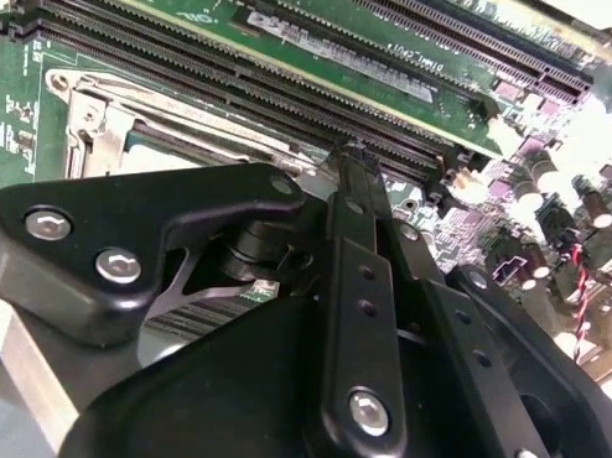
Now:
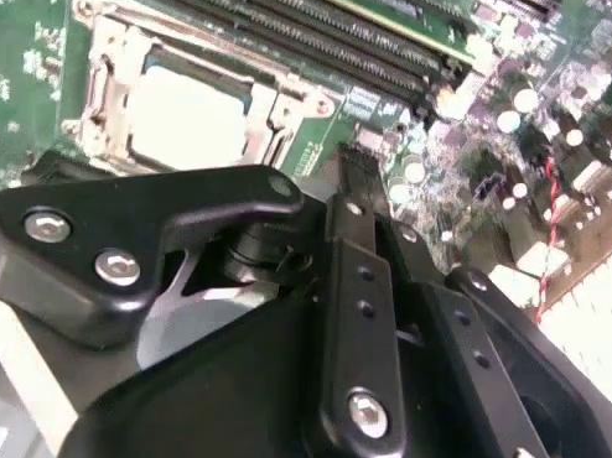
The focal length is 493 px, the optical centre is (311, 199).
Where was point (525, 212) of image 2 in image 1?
[546, 291]
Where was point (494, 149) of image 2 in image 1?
[513, 226]
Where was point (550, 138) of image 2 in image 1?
[575, 215]
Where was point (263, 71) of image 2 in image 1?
[258, 149]
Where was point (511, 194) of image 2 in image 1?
[531, 277]
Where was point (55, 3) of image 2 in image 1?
[26, 75]
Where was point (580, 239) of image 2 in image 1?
[607, 325]
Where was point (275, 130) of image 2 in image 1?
hidden
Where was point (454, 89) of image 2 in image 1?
[471, 172]
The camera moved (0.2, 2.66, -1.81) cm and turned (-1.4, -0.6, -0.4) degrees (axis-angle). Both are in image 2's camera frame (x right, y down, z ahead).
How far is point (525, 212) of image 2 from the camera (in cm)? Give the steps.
Same point in image 1: (546, 291)
Lens distortion: small
Corrected for the turn = (546, 291) rotated by (1.4, 0.6, 0.4) degrees = (551, 281)
Shift in y = 281 - 212 = 69 px
Pixels from centre = 281 - 199 = 82 px
Depth = (focal length * move down - pixels from centre * move ahead) / shift = (493 * 2.66 - 82 * (-1.81)) / 69 = (1311.38 - (-148.42)) / 69 = 1459.8 / 69 = 21.2 cm
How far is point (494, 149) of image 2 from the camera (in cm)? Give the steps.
Same point in image 1: (513, 226)
Lens distortion: small
Corrected for the turn = (513, 226) rotated by (1.4, 0.6, 0.4) degrees = (519, 215)
Shift in y = 215 - 149 = 66 px
Pixels from centre = 215 - 199 = 16 px
Depth = (focal length * move down - pixels from centre * move ahead) / shift = (493 * 2.66 - 16 * (-1.81)) / 66 = (1311.38 - (-28.96)) / 66 = 1340.34 / 66 = 20.3 cm
